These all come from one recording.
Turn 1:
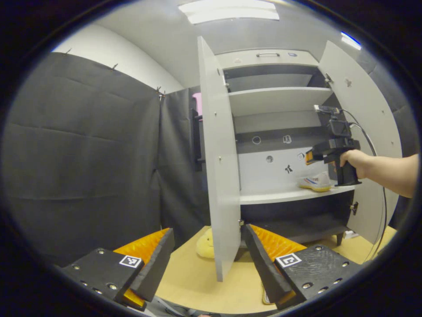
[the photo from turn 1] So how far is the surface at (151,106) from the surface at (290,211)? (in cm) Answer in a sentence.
The distance from the surface at (151,106) to the surface at (290,211) is 148.2 centimeters.
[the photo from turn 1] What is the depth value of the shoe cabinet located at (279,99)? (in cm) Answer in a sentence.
Relative to the camera, the shoe cabinet located at (279,99) sits at a depth of 55.4 centimeters.
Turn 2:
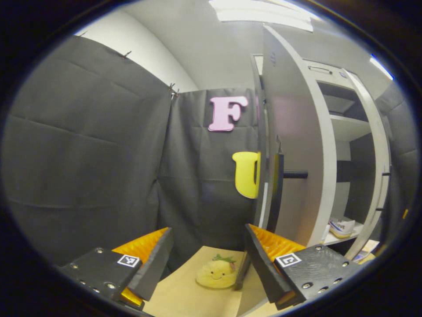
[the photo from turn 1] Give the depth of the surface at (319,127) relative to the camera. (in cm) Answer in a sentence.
The surface at (319,127) has a depth from the camera of 61.0 centimeters.
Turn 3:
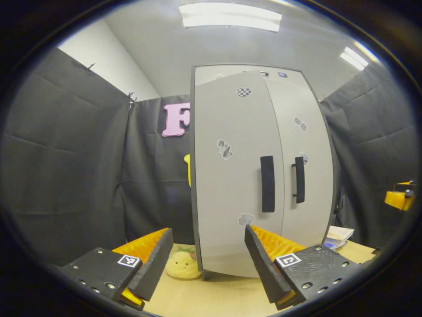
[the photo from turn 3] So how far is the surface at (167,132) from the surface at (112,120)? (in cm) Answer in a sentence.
The segment joining the surface at (167,132) and the surface at (112,120) has a length of 50.7 centimeters.
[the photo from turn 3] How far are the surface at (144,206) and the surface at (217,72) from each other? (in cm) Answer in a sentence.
The Euclidean distance from the surface at (144,206) to the surface at (217,72) measures 110.8 centimeters.
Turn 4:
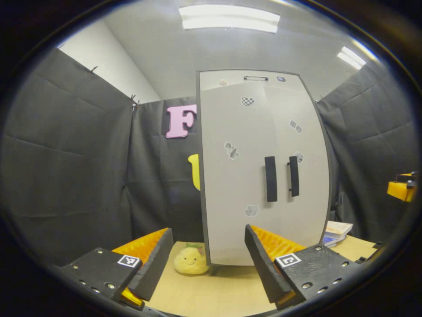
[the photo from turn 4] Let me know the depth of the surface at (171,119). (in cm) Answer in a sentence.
From the lens, the surface at (171,119) is about 112.9 centimeters away.
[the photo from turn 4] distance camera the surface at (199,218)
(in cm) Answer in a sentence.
Seen from the camera, the surface at (199,218) lies at a depth of 96.4 centimeters.
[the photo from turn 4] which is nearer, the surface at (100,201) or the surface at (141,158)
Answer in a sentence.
In the comparison between the surface at (100,201) and the surface at (141,158), the closer to the camera is the surface at (100,201).
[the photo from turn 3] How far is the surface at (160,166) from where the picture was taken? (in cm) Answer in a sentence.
Looking through the camera, the surface at (160,166) is about 102.7 centimeters away.
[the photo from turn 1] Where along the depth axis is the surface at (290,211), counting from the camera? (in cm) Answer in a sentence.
From the look of it, the surface at (290,211) is 60.5 centimeters from the camera.
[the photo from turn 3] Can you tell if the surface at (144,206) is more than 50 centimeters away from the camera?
yes
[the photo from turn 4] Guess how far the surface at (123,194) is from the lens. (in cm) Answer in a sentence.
The distance between the camera and the surface at (123,194) comes out to 93.3 centimeters.
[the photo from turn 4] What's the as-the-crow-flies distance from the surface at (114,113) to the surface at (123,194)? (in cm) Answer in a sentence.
Taking depth into account, the surface at (114,113) and the surface at (123,194) are 76.7 centimeters apart.
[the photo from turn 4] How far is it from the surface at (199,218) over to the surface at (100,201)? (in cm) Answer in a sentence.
A straight line from the surface at (199,218) to the surface at (100,201) would be 73.5 centimeters long.
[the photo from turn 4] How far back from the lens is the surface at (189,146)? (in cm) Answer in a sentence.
From the look of it, the surface at (189,146) is 107.6 centimeters from the camera.
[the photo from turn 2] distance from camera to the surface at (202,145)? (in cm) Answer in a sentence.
The surface at (202,145) appears at a camera distance of 101.8 centimeters.
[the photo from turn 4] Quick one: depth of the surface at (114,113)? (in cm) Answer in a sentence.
The distance from the camera to the surface at (114,113) is 94.1 centimeters.
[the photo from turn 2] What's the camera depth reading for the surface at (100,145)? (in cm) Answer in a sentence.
The depth at the surface at (100,145) is 60.2 centimeters.
